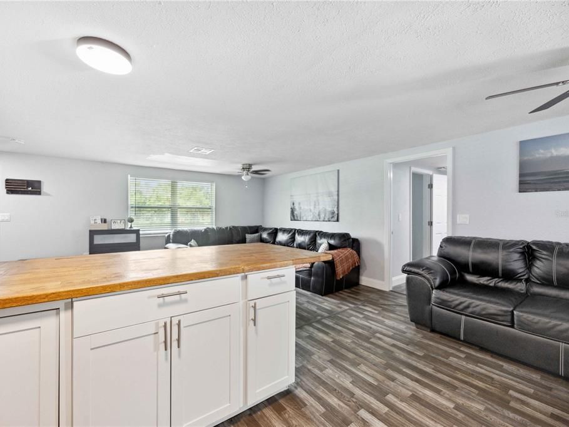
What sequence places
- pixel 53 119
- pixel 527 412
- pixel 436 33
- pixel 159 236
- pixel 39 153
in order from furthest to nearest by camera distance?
pixel 159 236 → pixel 39 153 → pixel 53 119 → pixel 527 412 → pixel 436 33

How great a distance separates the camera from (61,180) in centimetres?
440

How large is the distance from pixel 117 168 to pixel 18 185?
1.51 m

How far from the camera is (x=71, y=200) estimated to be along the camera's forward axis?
4.50 metres

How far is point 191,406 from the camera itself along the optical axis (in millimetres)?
1392

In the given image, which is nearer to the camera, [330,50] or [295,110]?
[330,50]

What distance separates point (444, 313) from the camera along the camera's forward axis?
2.74 m

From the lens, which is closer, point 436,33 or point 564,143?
point 436,33

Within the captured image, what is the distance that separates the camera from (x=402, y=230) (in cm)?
481

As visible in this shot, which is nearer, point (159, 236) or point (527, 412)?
point (527, 412)

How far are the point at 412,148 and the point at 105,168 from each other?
564 centimetres

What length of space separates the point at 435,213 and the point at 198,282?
5.51 m

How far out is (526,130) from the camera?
10.1ft

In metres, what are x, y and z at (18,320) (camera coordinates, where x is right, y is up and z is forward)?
(-1.10, -0.44, 0.98)

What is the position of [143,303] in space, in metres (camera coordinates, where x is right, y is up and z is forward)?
(-0.72, -0.46, 1.24)

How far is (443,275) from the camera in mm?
2933

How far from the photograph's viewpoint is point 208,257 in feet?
6.01

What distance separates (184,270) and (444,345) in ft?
8.73

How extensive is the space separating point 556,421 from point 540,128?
2838mm

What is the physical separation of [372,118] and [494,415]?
2.58 m

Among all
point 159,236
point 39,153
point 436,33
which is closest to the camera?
point 436,33

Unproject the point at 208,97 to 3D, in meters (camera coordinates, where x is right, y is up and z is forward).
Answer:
(-0.67, 1.01, 2.15)

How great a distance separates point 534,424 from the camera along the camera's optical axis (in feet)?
5.47
